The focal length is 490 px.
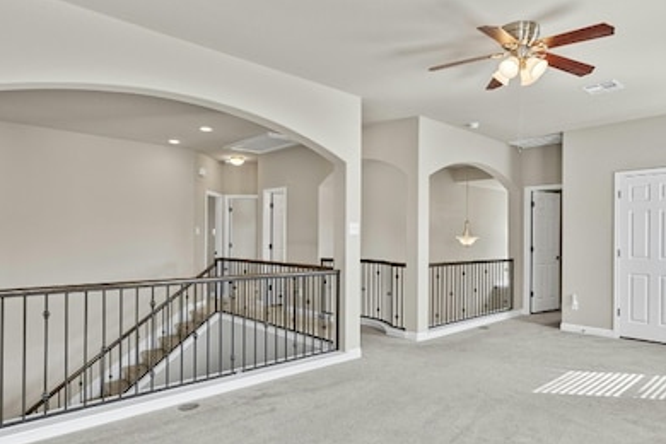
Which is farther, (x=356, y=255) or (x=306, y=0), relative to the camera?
(x=356, y=255)

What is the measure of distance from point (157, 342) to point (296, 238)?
114 inches

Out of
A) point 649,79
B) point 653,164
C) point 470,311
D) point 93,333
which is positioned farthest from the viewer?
point 470,311

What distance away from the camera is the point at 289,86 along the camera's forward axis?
191 inches

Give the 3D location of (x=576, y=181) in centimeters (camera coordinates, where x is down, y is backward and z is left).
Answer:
(-57, -665, -348)

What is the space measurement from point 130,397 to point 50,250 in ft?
13.8

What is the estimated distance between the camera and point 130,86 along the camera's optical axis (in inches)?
152

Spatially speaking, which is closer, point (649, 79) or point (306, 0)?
point (306, 0)

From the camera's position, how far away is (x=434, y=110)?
5898 millimetres

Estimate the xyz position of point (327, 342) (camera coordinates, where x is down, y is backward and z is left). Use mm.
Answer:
(1406, -5657, 48)

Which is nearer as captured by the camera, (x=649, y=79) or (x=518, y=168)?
(x=649, y=79)

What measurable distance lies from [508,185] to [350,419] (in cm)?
563

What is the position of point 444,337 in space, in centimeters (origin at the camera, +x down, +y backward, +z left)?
(154, -632, -151)

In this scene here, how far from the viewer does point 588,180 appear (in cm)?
652

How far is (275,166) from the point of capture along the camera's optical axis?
9502 mm

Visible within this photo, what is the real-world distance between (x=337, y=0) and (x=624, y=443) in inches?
137

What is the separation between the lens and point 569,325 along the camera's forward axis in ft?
21.7

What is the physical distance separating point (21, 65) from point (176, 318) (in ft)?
18.3

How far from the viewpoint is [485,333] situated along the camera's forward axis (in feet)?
21.3

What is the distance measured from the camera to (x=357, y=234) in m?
5.45

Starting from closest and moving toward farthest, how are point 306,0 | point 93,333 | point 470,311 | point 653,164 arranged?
point 306,0 < point 653,164 < point 93,333 < point 470,311

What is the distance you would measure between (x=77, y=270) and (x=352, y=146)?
183 inches

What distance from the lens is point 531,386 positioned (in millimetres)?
4211
